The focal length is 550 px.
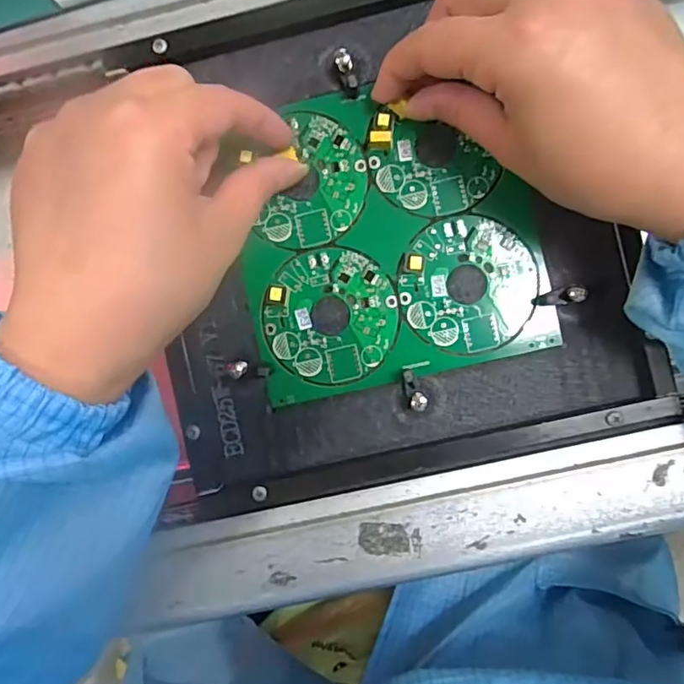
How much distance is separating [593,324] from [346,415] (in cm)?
12.7

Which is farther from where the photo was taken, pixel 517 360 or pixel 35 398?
pixel 517 360

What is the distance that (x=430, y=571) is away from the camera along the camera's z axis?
262 millimetres

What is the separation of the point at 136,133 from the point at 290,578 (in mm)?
207

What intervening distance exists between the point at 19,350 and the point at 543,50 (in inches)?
8.13

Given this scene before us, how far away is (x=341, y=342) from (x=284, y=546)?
0.10m

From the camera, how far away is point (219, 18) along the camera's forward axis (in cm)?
26.7

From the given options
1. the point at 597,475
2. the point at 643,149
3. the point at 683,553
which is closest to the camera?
the point at 643,149

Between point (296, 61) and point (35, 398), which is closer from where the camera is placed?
point (35, 398)

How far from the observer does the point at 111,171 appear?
18.6 cm

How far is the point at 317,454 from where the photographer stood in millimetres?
273

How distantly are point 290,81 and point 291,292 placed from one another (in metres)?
0.10

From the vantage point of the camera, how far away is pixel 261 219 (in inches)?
10.69

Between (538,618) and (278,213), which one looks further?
(538,618)

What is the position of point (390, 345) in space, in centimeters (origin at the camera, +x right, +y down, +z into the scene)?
(2.4, 0.2, 26.9)

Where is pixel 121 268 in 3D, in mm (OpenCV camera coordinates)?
(-77, -26, 193)

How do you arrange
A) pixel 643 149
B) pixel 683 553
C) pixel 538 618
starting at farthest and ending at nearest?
pixel 683 553
pixel 538 618
pixel 643 149

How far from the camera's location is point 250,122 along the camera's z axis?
0.23 metres

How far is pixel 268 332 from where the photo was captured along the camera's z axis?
0.27m

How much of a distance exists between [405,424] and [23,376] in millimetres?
163

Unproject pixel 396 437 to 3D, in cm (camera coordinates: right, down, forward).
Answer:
(2.7, 4.7, 27.0)

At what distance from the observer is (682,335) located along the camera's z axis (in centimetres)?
21.3

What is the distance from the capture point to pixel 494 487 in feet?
0.85
